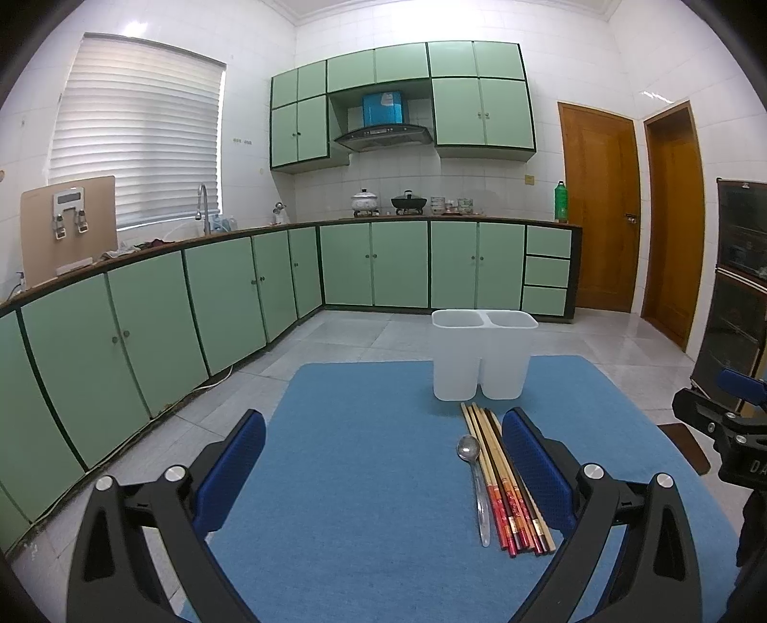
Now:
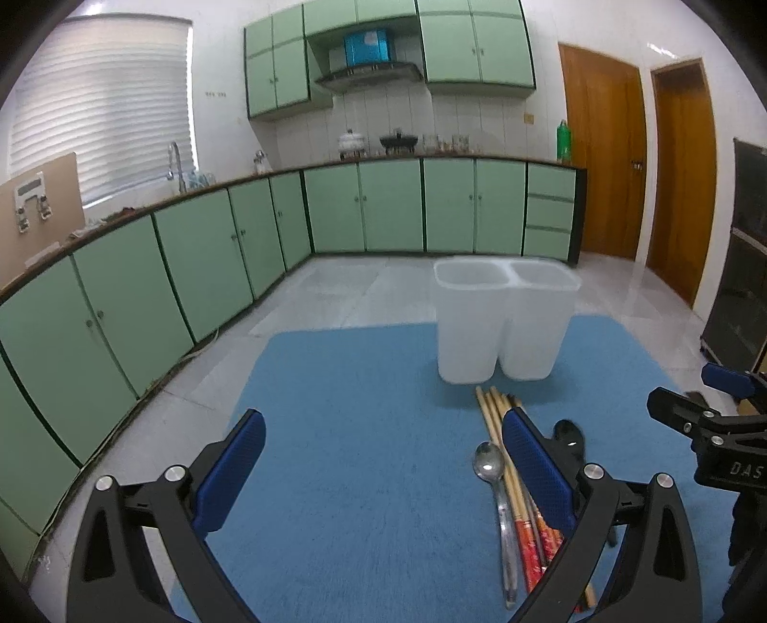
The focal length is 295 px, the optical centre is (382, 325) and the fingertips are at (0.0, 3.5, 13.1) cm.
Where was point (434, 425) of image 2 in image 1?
[426, 426]
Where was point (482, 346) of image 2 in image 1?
[466, 373]
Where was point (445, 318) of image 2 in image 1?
[438, 354]
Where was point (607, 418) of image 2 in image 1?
[562, 425]
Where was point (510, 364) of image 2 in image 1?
[486, 387]
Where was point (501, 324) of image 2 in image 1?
[479, 357]
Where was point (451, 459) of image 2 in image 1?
[439, 446]
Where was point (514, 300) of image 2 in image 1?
[488, 339]
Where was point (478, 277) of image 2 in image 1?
[463, 321]
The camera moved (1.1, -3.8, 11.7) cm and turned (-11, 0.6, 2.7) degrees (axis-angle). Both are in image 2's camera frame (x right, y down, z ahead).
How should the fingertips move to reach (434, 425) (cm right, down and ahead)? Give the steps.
In image 1: (426, 426)
Lens distortion: small
Without the rotation = (426, 426) rotated by (11, -0.6, -2.7) degrees = (424, 364)
Parallax in y = 364 - 425 = -61 px
Pixels from centre = 364 - 325 = 39 px
Depth = (focal length · move down - pixels from centre · move ahead) / parallax = (295 · (-3.8) - 39 · 11.7) / (-61) = (-1121 - 456.3) / (-61) = -1577.3 / (-61) = 25.9 cm
Right of the camera ≈ 4.8 cm
Down from the camera ≈ 9.3 cm
From the fingertips = (right, down, depth) - fingertips = (4.8, 9.3, 25.9) - (0.0, 3.5, 13.1) = (4.8, 5.8, 12.8) cm
Between the fingers? no
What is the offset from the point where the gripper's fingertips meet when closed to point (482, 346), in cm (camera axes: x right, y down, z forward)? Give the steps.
In image 1: (466, 373)
Lens distortion: small
Without the rotation = (466, 373) rotated by (11, -0.6, -2.7) degrees = (463, 312)
Parallax in y = 312 - 346 = -34 px
Pixels from centre = 312 - 325 = -13 px
Depth = (focal length · move down - pixels from centre · move ahead) / parallax = (295 · (-3.8) - (-13) · 11.7) / (-34) = (-1121 - (-152.1)) / (-34) = -968.9 / (-34) = 28.5 cm
Right of the camera ≈ 10.0 cm
Down from the camera ≈ 2.1 cm
From the fingertips = (right, down, depth) - fingertips = (10.0, 2.1, 28.5) - (0.0, 3.5, 13.1) = (10.0, -1.4, 15.4) cm
Between the fingers? no
